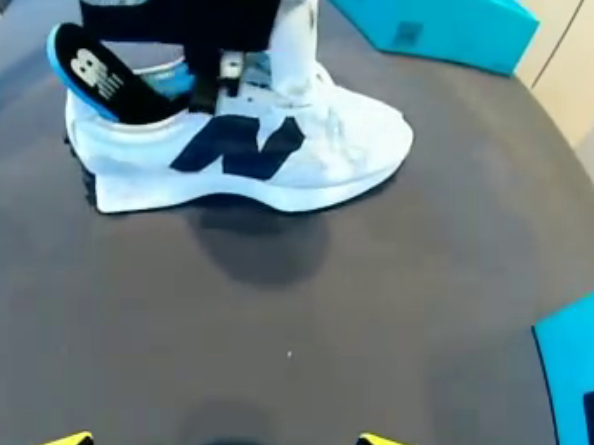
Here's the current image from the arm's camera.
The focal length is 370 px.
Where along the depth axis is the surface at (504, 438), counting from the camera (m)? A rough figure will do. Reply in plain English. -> Seen from the camera, the surface at (504, 438) lies at a depth of 0.23 m.
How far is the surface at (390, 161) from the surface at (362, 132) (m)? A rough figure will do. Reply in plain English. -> In the real scene, the surface at (390, 161) and the surface at (362, 132) are separated by 0.04 m, point to point.
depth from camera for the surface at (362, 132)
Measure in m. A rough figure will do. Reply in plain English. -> From the lens, the surface at (362, 132) is about 0.29 m away.
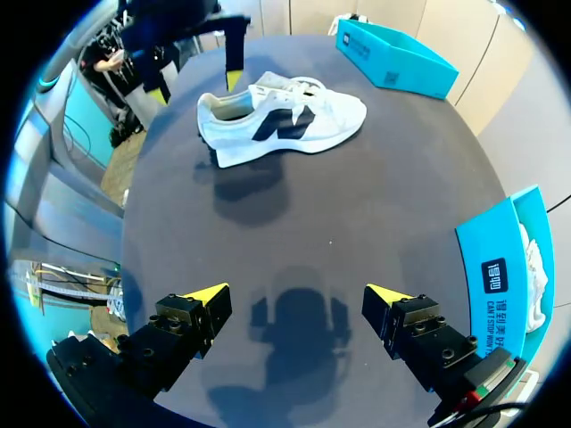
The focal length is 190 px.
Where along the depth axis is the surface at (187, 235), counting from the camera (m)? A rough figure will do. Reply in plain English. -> Seen from the camera, the surface at (187, 235) lies at a depth of 0.26 m.
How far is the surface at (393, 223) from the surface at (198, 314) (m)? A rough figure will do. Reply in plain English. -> In the real scene, the surface at (393, 223) and the surface at (198, 314) are separated by 0.28 m, point to point.
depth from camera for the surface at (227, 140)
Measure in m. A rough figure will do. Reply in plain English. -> From the lens, the surface at (227, 140) is about 0.25 m away.
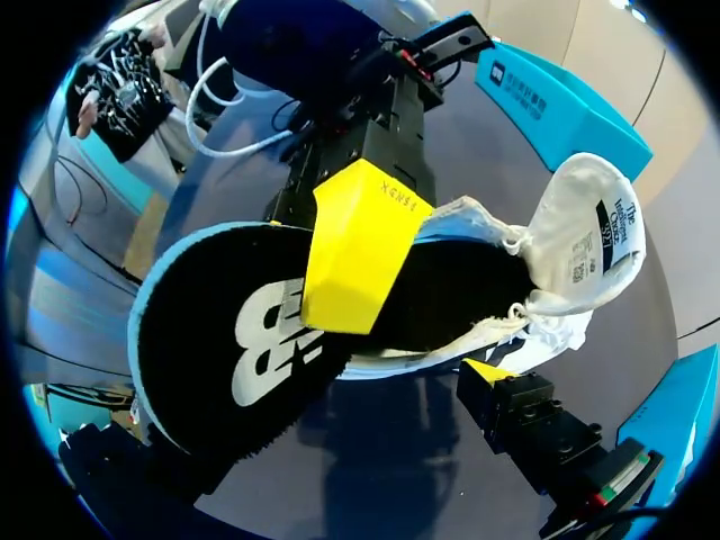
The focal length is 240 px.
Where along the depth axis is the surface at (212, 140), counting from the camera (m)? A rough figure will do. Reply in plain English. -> Seen from the camera, the surface at (212, 140) lies at a depth of 0.34 m.
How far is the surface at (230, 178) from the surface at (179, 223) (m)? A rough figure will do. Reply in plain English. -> In the real scene, the surface at (230, 178) and the surface at (179, 223) are separated by 0.11 m, point to point.
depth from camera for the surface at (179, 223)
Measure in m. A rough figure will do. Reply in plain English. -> From the lens, the surface at (179, 223) is about 0.26 m away.
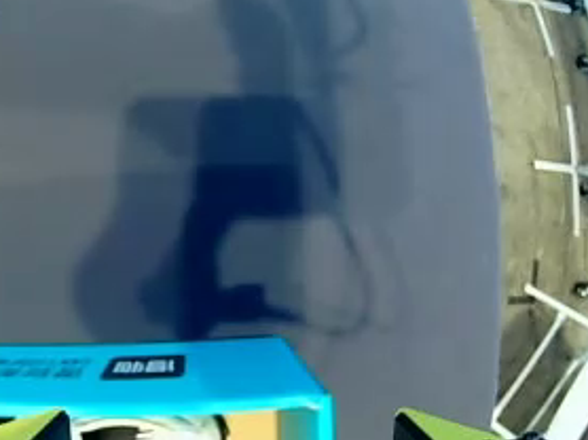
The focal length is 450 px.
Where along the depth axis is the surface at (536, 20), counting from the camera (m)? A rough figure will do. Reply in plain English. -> Seen from the camera, the surface at (536, 20) lies at a depth of 1.40 m.
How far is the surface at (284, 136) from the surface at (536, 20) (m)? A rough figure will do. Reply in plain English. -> In the real scene, the surface at (284, 136) and the surface at (536, 20) are separated by 1.56 m, point to point.
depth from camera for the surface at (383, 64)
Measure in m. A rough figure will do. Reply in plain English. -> From the lens, the surface at (383, 64) is about 0.40 m away.
